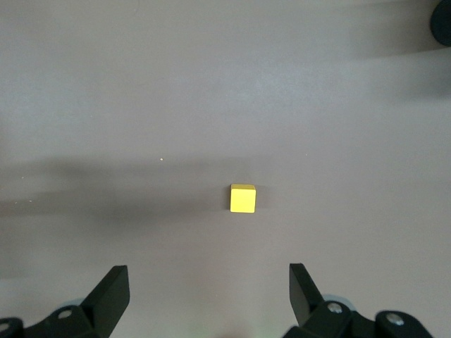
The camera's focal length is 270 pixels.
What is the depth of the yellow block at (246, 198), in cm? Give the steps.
True size ≈ 5.2 cm
Endpoints: (230, 198), (256, 198)
Apparent size = 256 - 230 = 26 px
Distance from the camera = focal length · true size / apparent size = 270 · 5.2 / 26 = 54.0 cm
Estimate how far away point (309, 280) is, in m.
0.128
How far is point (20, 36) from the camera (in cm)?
54.0
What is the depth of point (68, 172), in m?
0.591
